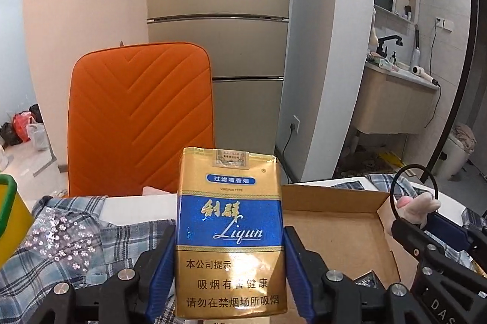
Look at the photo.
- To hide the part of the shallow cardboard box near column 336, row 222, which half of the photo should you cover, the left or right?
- Right
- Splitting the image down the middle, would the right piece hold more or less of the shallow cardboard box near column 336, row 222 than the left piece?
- More
